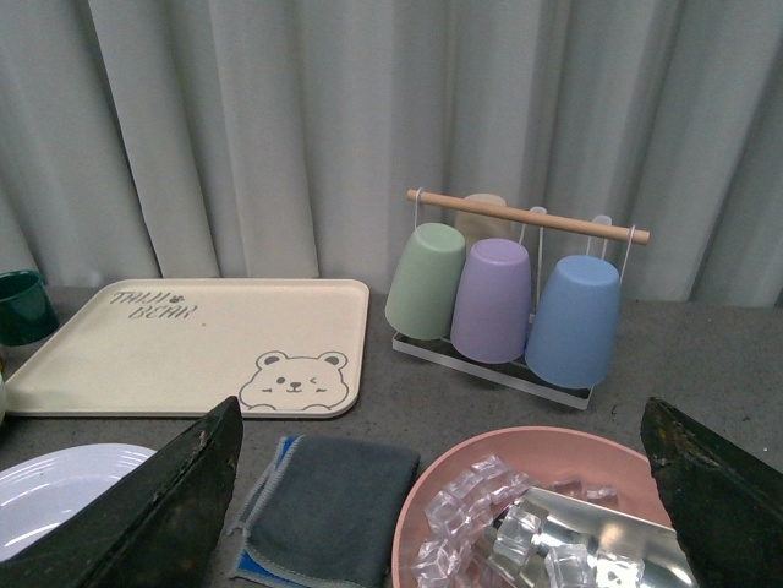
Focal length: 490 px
**Question:** Gripper needs to go left or right to reach the cup rack at (563, 223)?
**Answer:** Right

**Question:** Gripper needs to go left or right to reach the pink ice bowl at (551, 453)?
**Answer:** Right

**Question:** How far forward of the tool tip is the cup rack at (563, 223), along the tool axis?
**Answer:** Approximately 38.5 cm

**Question:** how far forward along the tool axis is the pink ice bowl at (551, 453) relative to the finger tips
**Answer:** Approximately 17.0 cm

**Question:** How far is the pink ice bowl at (551, 453) displaced vertically from the end effector's aim, in the end effector frame?
**Answer:** Down by 19.9 cm

